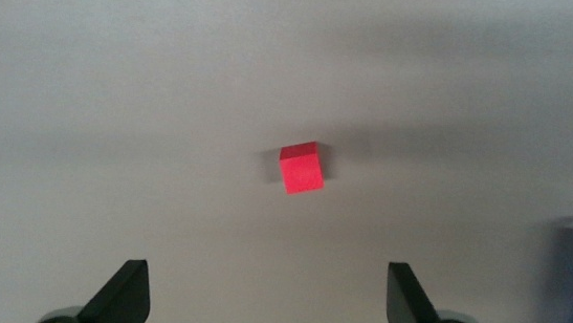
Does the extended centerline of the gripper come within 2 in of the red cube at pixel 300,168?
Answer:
Yes
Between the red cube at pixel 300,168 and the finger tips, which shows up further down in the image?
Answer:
The finger tips are further down in the image.
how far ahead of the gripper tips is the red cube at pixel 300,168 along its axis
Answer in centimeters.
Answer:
Still 19.3 cm.
